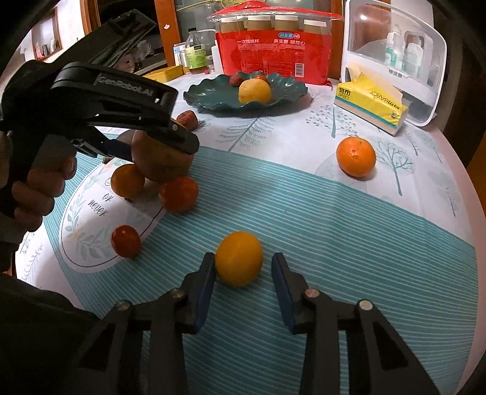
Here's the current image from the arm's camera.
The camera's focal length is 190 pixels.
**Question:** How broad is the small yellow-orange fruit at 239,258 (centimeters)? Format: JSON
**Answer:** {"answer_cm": 3.0}

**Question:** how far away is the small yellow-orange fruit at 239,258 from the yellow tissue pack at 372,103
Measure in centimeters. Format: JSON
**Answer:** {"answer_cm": 32.5}

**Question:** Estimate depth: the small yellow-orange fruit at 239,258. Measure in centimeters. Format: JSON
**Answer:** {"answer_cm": 10.5}

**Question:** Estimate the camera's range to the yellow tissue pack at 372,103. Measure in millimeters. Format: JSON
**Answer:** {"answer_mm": 221}

